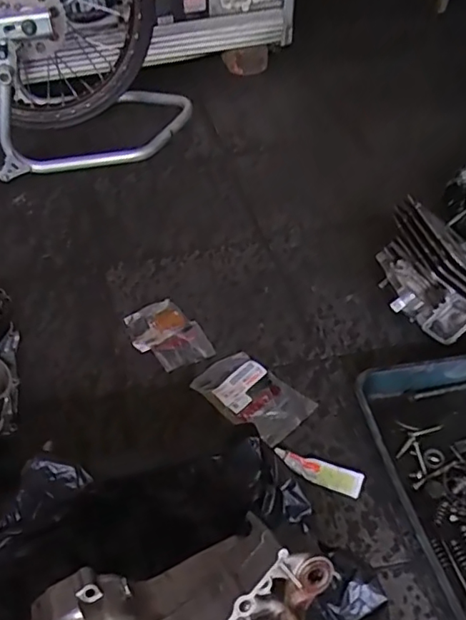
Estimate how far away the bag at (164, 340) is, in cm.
85.8
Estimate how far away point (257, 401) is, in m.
0.770
